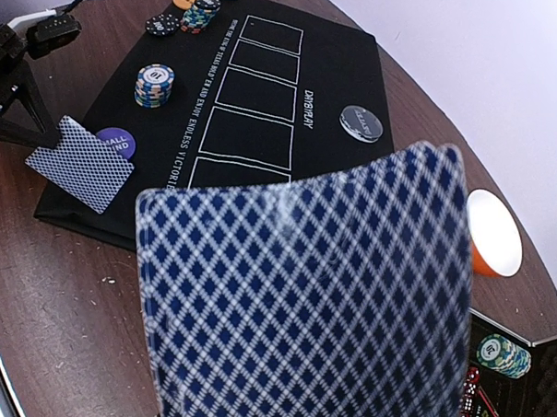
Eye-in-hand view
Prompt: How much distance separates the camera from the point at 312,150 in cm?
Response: 34.5

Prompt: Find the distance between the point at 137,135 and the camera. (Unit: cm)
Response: 28.8

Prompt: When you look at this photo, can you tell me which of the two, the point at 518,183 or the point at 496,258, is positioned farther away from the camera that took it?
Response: point at 518,183

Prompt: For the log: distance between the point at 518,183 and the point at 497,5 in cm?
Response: 30.8

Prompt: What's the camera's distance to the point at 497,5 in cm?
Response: 34.7

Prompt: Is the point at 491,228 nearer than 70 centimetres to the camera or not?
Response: yes

